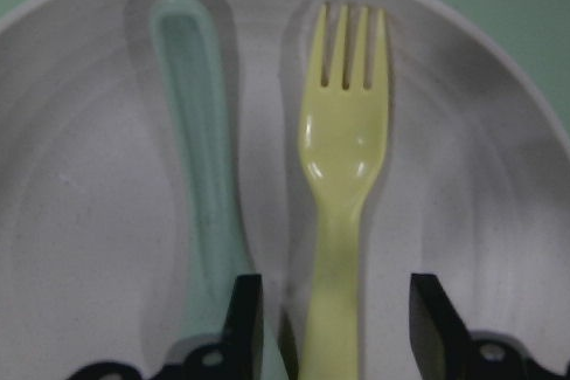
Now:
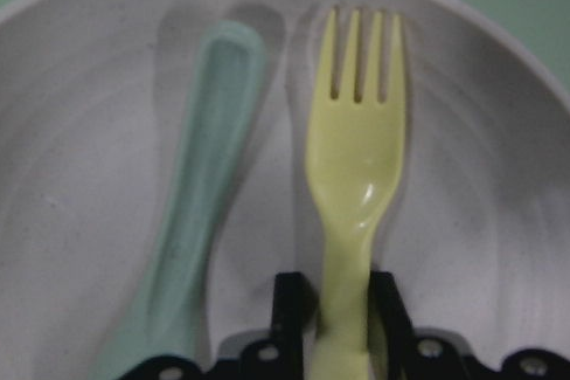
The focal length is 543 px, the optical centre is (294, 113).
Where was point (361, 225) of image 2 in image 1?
[350, 201]
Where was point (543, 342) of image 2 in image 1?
[515, 311]
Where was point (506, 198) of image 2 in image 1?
[481, 178]
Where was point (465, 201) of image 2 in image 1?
[443, 182]
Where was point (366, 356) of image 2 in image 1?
[351, 322]
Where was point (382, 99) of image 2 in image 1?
[367, 86]
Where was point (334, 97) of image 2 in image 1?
[324, 85]
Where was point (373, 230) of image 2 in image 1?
[358, 208]
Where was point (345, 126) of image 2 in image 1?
[332, 112]
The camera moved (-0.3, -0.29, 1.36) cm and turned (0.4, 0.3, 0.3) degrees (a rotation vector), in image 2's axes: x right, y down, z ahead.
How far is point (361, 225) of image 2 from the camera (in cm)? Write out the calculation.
Same point in image 1: (350, 201)
Lens distortion: small
Without the rotation = (350, 201) rotated by (-0.4, -0.3, -0.3) degrees = (348, 205)
Parallax in y = 205 − 225 = -20 px
Pixels from centre = 205 − 113 = 92 px
Depth = (focal length × move down − pixels from centre × move ahead) / parallax = (543 × (-0.29) − 92 × 1.36) / (-20) = (-157.47 − 125.12) / (-20) = -282.59 / (-20) = 14.1 cm
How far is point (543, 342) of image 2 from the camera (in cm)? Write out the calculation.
Same point in image 1: (515, 311)
Lens distortion: small
Without the rotation = (515, 311) rotated by (-0.4, -0.3, -0.3) degrees = (513, 314)
Parallax in x = 513 − 543 = -30 px
Pixels from centre = 513 − 294 = 219 px
Depth = (focal length × move right − pixels from centre × move ahead) / parallax = (543 × (-0.3) − 219 × 1.36) / (-30) = (-162.9 − 297.84) / (-30) = -460.74 / (-30) = 15.4 cm
